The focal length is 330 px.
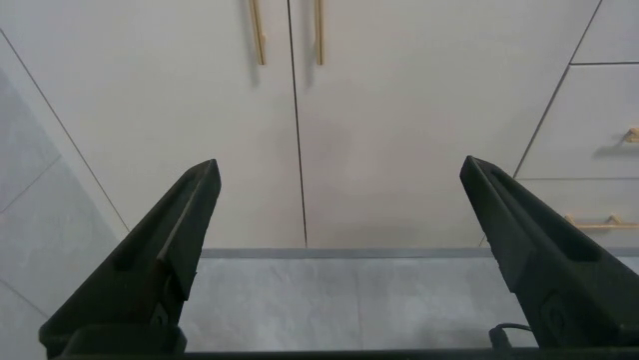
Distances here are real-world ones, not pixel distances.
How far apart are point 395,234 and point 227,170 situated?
0.372m

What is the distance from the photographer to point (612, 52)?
16.81 inches

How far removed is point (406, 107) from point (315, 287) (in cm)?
46.6

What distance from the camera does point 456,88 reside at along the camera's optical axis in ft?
1.522

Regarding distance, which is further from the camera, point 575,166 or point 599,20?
point 575,166

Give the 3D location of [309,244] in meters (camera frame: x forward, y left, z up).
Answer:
(0.719, 0.018, -0.131)

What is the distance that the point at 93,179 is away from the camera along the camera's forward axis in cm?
58.6

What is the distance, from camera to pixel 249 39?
42.0 centimetres

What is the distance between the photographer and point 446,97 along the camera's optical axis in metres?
0.474

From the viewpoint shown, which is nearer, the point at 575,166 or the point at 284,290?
the point at 575,166

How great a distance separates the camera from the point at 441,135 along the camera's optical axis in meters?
0.519

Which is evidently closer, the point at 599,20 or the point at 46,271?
the point at 599,20

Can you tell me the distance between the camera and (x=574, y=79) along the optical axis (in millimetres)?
453

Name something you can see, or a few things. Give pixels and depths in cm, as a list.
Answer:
- cabinet doors (304, 120): 50.2 cm

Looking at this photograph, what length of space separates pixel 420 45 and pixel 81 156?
0.572m

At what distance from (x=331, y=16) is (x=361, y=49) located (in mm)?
57

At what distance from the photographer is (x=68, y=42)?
428mm

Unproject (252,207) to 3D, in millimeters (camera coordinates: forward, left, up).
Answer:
(637, 128, -44)
